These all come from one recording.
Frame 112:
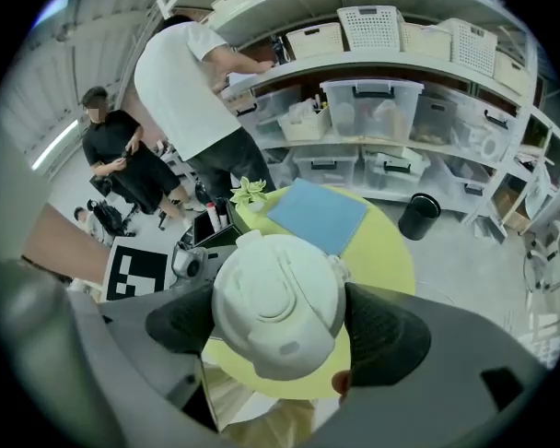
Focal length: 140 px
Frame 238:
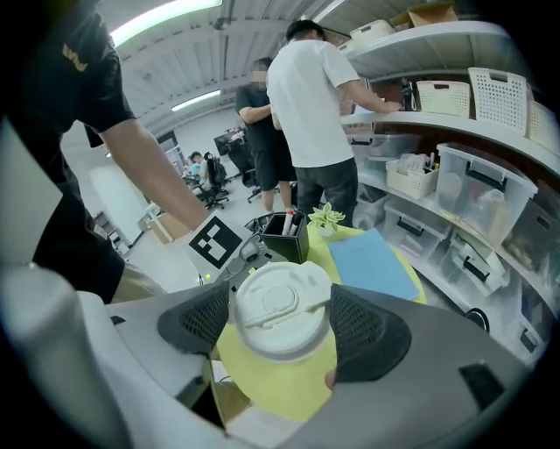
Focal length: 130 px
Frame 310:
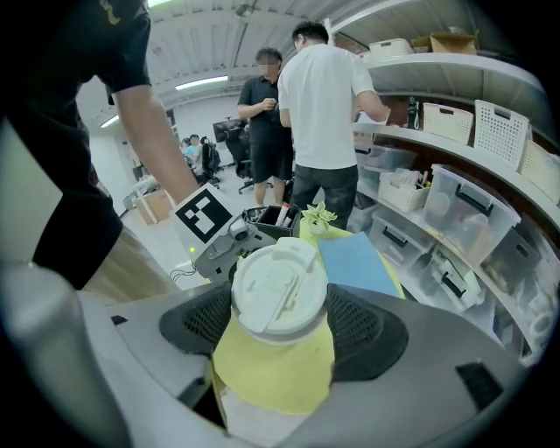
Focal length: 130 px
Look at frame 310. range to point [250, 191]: 241.2 cm.
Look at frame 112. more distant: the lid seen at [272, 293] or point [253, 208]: Point [253, 208].
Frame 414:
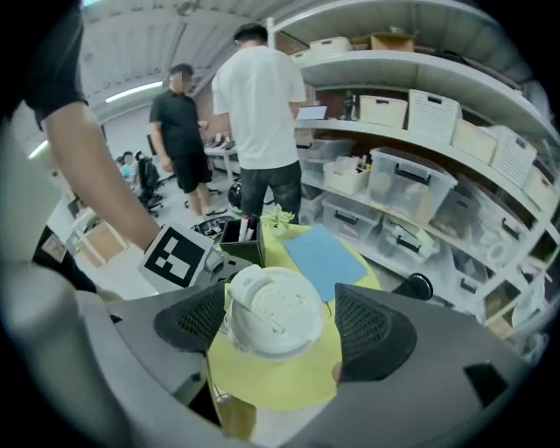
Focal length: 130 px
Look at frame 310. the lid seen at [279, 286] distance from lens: 9.1 cm.
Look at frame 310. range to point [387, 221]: 70.9 cm.
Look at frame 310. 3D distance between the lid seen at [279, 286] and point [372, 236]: 103.0 cm.
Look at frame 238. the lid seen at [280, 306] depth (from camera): 9.4 cm.
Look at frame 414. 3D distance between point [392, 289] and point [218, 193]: 267.9 cm.
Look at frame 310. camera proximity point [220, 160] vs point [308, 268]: Point [308, 268].
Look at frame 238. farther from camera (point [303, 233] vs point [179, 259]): Point [179, 259].
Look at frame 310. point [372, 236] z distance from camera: 85.5 cm.
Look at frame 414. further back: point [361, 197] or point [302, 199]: Point [302, 199].
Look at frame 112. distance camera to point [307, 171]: 93.5 cm.
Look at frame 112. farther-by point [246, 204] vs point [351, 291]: 26.6 cm.
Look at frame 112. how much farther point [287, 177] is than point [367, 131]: 52.9 cm.
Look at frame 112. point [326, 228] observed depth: 29.8 cm.
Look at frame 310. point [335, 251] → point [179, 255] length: 176.3 cm.
